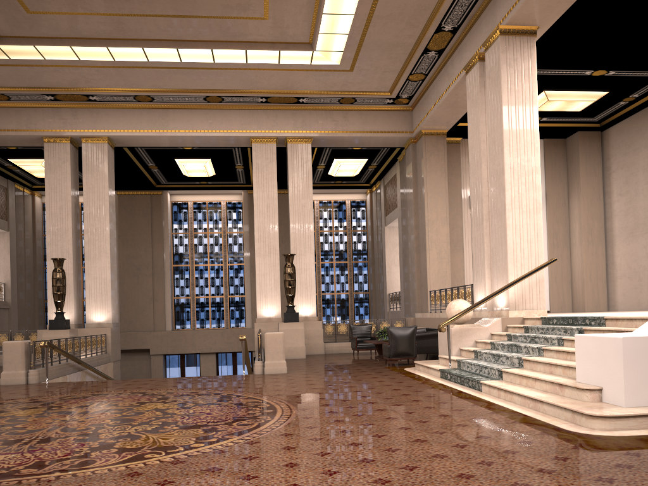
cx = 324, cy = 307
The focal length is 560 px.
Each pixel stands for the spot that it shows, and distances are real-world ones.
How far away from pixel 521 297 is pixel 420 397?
159 inches

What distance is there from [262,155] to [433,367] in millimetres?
9304

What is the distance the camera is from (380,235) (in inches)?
872

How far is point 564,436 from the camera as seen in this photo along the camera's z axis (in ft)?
15.8

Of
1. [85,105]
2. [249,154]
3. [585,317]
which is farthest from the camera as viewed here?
[249,154]

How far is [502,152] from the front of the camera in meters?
10.3

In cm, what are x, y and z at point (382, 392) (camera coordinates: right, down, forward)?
(82, 120, 782)

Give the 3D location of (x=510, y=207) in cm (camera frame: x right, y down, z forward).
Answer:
(345, -184, 1027)

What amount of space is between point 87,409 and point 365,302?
17497mm

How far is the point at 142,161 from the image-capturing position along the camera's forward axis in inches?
743

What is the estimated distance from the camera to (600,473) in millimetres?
3706

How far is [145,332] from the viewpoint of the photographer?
72.2 feet

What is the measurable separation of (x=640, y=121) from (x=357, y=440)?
1444 centimetres

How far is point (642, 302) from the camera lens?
49.6 ft

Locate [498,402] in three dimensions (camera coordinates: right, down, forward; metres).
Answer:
(2.07, 1.14, 6.63)

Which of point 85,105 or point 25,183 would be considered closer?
point 85,105

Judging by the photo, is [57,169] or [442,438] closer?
[442,438]

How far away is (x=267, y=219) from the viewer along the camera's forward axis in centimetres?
1624

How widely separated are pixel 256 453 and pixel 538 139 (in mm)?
8539

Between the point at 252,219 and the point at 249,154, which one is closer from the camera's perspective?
the point at 249,154

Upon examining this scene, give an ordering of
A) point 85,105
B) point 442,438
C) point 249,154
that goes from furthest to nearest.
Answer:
point 249,154
point 85,105
point 442,438

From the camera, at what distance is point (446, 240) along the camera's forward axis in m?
16.1

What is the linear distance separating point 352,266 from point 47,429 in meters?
18.8
